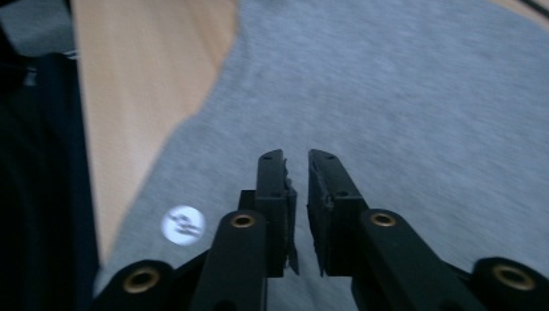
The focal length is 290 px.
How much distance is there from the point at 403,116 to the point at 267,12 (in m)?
0.126

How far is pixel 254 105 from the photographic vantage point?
171 mm

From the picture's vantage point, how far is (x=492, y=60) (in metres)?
0.179

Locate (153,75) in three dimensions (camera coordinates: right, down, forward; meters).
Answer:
(-0.080, -0.053, 0.189)

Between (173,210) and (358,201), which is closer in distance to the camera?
(358,201)

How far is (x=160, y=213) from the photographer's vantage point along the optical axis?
0.467 ft

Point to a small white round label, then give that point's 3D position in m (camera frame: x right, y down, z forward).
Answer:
[181,225], at (-0.045, 0.034, 0.139)

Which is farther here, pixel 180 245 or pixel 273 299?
pixel 180 245

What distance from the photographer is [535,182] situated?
0.138 meters

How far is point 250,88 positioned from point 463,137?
122mm

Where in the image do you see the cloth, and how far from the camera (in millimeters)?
[403, 95], 169 millimeters

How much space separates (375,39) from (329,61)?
0.038 meters

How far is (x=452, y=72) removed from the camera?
0.176 metres

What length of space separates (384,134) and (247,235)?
0.117 metres

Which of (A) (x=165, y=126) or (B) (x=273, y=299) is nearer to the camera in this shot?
(B) (x=273, y=299)

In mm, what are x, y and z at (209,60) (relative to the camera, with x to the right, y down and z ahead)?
(-44, -64, 193)

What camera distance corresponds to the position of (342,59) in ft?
0.611

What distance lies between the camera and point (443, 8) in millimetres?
207

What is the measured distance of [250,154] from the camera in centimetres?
15.6
